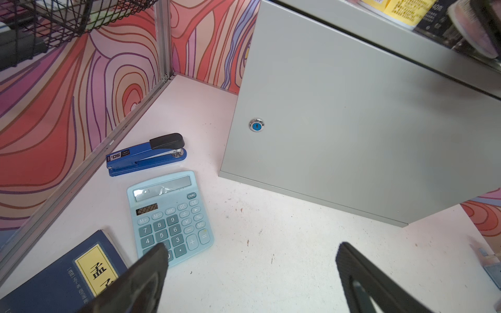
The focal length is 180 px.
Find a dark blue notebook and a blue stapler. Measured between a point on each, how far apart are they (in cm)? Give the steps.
Dark blue notebook: pixel (73, 279), depth ≈ 24.3 cm
Blue stapler: pixel (162, 151), depth ≈ 37.7 cm
Gap in the image plane ≈ 17.7 cm
Depth gap = 37.7 - 24.3 = 13.4 cm
Distance = sqrt(gap in the image plane^2 + depth gap^2) = sqrt(17.7^2 + 13.4^2) = 22.2 cm
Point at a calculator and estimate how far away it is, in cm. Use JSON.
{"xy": [167, 208], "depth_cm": 32.3}
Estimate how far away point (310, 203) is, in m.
0.451
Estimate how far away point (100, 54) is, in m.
0.371
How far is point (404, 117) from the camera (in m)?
0.260
